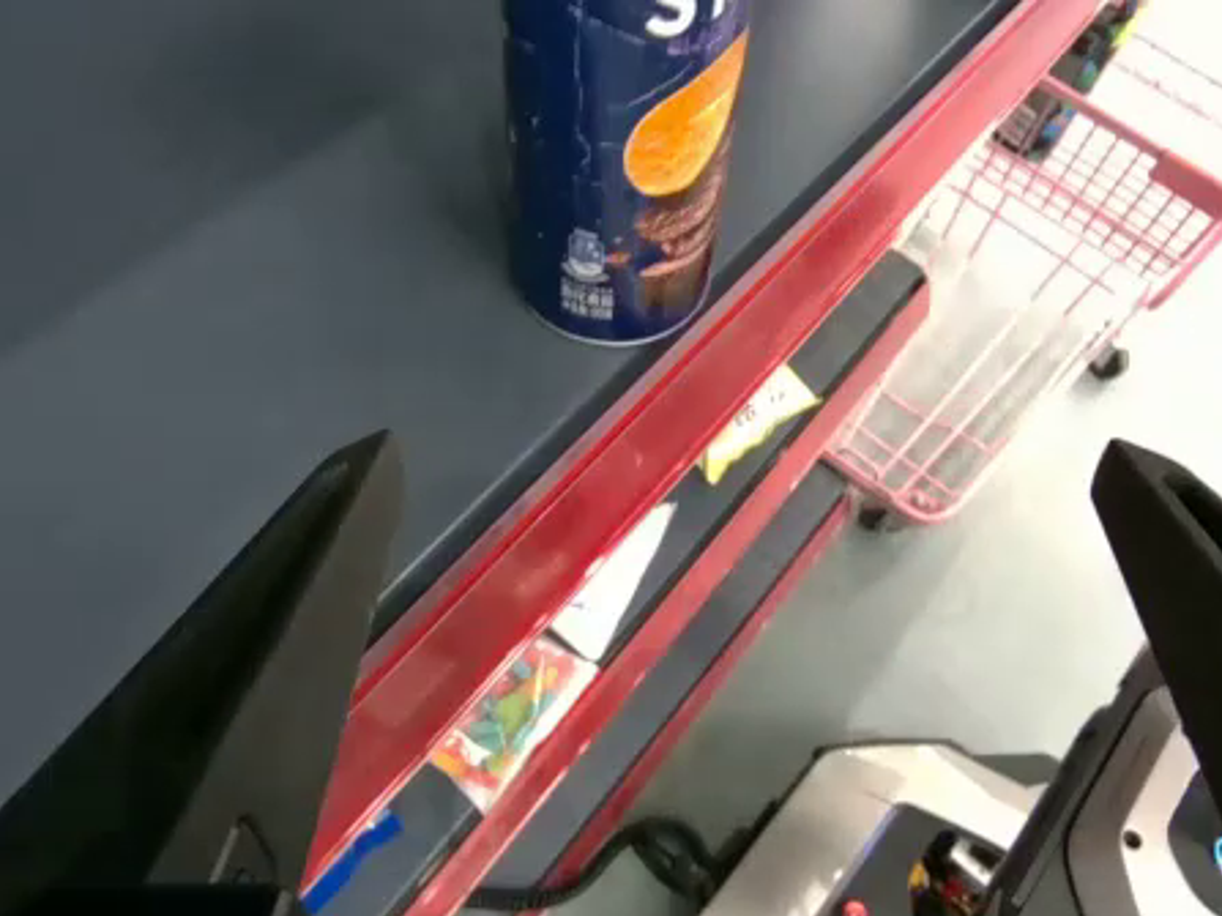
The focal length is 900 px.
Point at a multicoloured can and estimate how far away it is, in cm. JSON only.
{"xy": [624, 66], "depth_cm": 20.1}
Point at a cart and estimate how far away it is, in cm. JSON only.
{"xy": [1105, 181], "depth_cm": 81.2}
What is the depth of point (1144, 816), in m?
0.367
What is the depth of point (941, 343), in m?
1.527
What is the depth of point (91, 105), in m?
0.314
